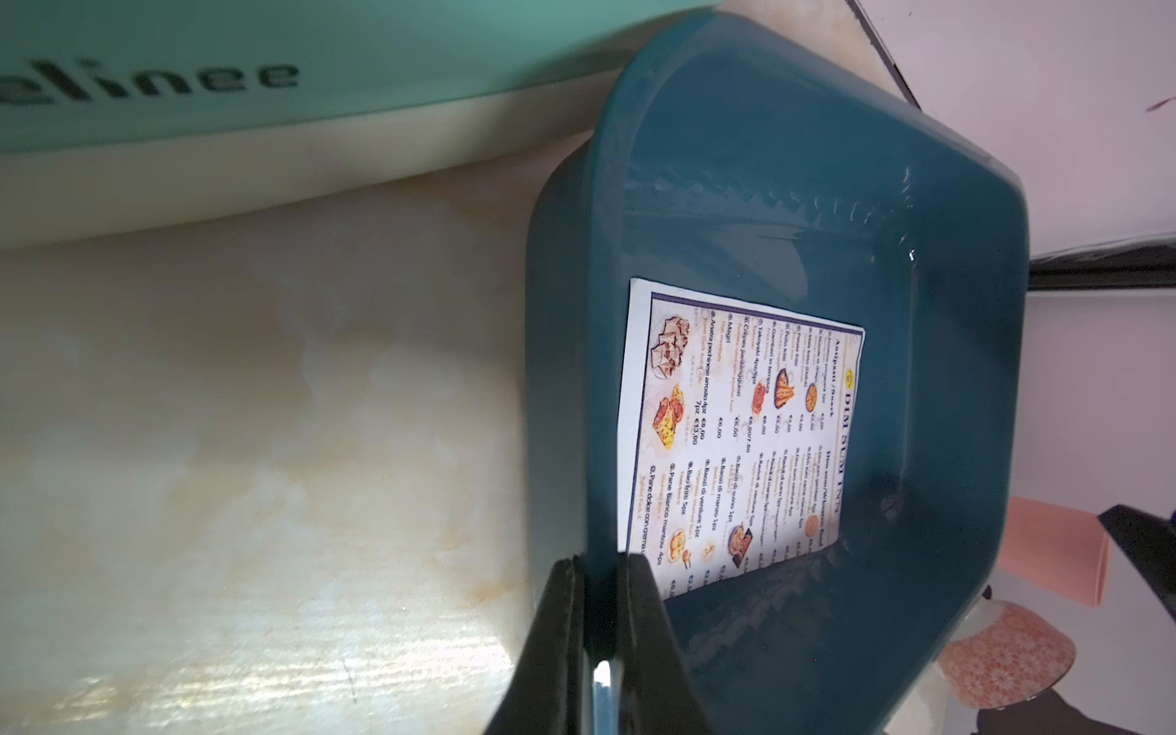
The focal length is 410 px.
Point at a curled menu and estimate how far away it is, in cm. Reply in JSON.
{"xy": [737, 376], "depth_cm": 20.6}
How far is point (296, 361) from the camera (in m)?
0.111
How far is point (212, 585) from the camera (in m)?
0.105
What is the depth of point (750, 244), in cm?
20.2
